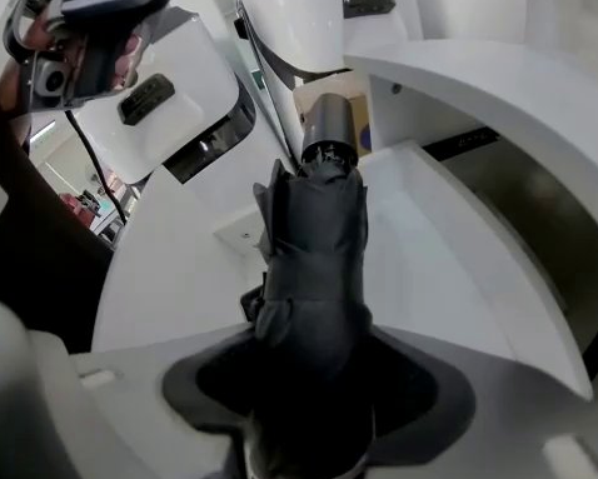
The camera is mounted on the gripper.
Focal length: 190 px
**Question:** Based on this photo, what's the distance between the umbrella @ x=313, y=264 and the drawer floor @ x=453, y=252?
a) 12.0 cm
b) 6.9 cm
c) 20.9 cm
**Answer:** c) 20.9 cm

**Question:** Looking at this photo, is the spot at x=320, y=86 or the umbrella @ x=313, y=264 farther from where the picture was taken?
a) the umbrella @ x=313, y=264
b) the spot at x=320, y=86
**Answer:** b) the spot at x=320, y=86

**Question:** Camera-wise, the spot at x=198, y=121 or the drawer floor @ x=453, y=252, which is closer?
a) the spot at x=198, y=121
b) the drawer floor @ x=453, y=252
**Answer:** b) the drawer floor @ x=453, y=252

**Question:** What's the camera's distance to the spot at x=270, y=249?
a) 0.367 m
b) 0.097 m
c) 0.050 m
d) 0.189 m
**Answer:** b) 0.097 m

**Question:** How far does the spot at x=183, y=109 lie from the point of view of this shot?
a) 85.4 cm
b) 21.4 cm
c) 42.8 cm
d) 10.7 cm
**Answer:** c) 42.8 cm

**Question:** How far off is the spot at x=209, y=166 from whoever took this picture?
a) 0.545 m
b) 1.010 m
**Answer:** a) 0.545 m

